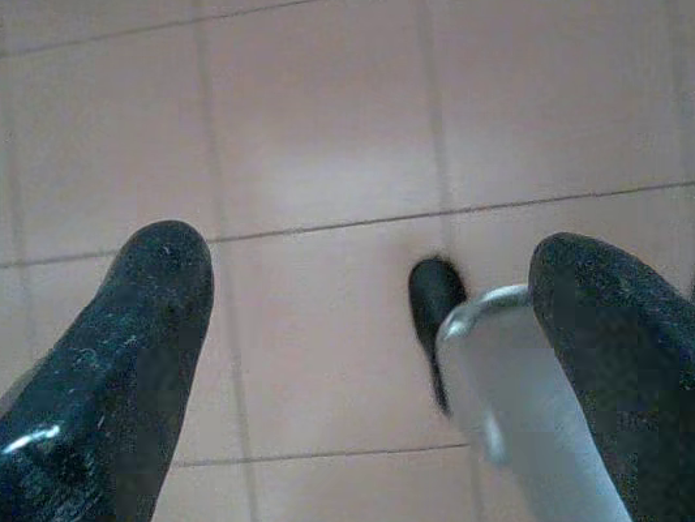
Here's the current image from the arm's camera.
### Work out how far point (616,295) is from point (463,90). Answer in cm. No need to be exact.
About 62cm.

### Work out how far point (211,163) is from point (630,338). Answer in cm. No need to be exact.
About 68cm.

### Work out how far point (575,209) is from point (393,317). Answer in cm. No need to be exact.
About 26cm.

### Find the depth of point (630,338). Answer in cm. No need to be exact.
The camera is 7cm from point (630,338).

